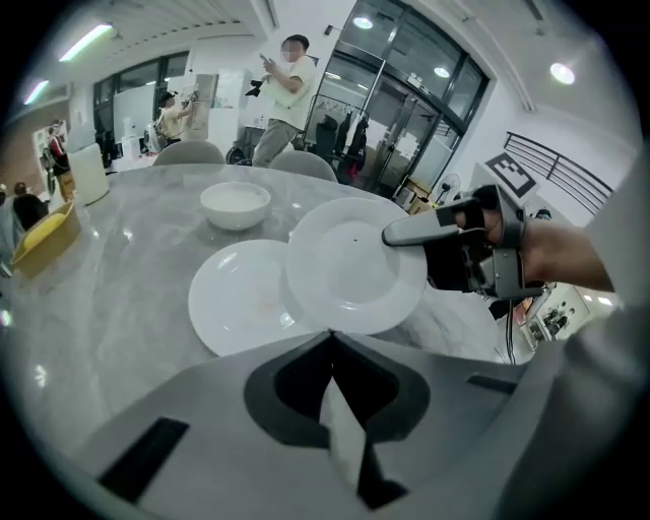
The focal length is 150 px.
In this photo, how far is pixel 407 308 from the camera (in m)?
0.128

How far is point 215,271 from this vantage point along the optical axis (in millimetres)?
146

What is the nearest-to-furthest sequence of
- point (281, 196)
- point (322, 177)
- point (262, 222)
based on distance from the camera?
point (262, 222) → point (281, 196) → point (322, 177)

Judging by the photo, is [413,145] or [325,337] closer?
[325,337]

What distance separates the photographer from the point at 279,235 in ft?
0.774

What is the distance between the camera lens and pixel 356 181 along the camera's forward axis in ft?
10.494

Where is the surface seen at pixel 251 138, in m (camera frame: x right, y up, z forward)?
(-1.325, 2.036, 2.063)

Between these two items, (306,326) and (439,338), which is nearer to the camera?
(306,326)

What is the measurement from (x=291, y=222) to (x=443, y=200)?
4308 mm

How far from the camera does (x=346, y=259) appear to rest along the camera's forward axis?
15.7cm

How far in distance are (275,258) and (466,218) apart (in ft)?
0.715

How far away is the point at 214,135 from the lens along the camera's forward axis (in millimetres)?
1683

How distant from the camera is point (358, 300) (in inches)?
5.66

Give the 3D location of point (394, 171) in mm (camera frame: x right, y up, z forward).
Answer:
(1526, 1992, 3102)

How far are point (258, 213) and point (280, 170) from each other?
0.426 metres

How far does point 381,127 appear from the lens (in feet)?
8.099

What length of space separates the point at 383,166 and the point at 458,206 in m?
3.676

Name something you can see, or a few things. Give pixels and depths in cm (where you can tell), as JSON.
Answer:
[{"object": "table", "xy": [142, 244]}, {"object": "held plate", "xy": [355, 264], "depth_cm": 15.5}]
